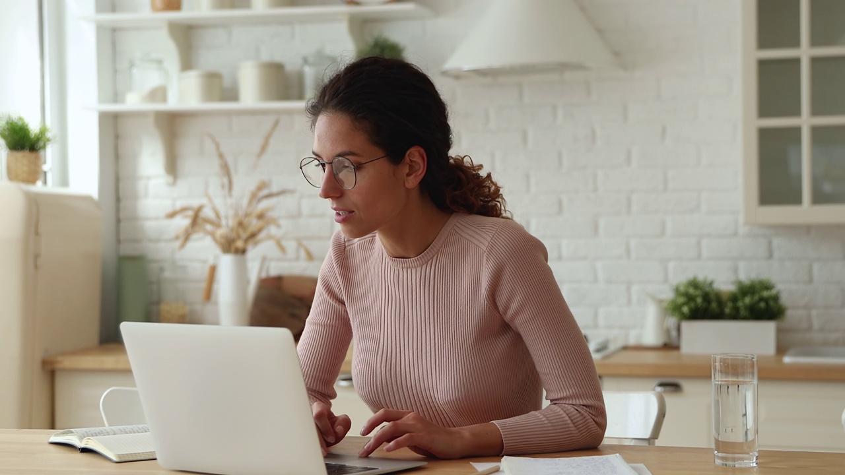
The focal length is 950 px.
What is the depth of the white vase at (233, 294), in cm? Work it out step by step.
Opposite edges: (232, 254), (233, 326)
Physical span ≈ 25.9 cm
Apparent span = √((233 - 232)² + (326 - 254)²) = 72 px
Depth = focal length × physical span / apparent span = 950 × 25.9 / 72 = 341.7 cm
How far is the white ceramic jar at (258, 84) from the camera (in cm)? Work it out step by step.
Opposite edges: (237, 81), (286, 81)
Physical span ≈ 17.9 cm
Apparent span = 286 - 237 = 49 px
Depth = focal length × physical span / apparent span = 950 × 17.9 / 49 = 347.0 cm
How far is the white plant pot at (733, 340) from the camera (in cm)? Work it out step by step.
Opposite edges: (679, 337), (776, 338)
Physical span ≈ 31.2 cm
Apparent span = √((776 - 679)² + (338 - 337)²) = 97 px
Depth = focal length × physical span / apparent span = 950 × 31.2 / 97 = 305.6 cm
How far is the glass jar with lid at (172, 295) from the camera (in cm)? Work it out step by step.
Opposite edges: (172, 264), (172, 323)
Physical span ≈ 23.0 cm
Apparent span = 323 - 264 = 59 px
Depth = focal length × physical span / apparent span = 950 × 23.0 / 59 = 370.3 cm
